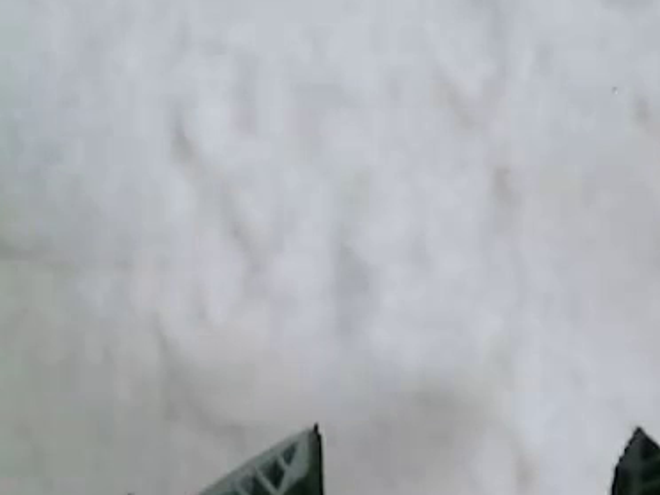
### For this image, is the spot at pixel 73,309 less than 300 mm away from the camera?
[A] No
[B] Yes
[B] Yes

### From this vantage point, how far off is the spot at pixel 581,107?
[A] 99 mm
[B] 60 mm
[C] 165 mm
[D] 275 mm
[C] 165 mm

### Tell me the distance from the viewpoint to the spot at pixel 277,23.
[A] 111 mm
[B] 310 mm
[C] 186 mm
[C] 186 mm

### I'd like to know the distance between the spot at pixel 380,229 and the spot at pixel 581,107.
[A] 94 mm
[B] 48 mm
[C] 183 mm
[B] 48 mm

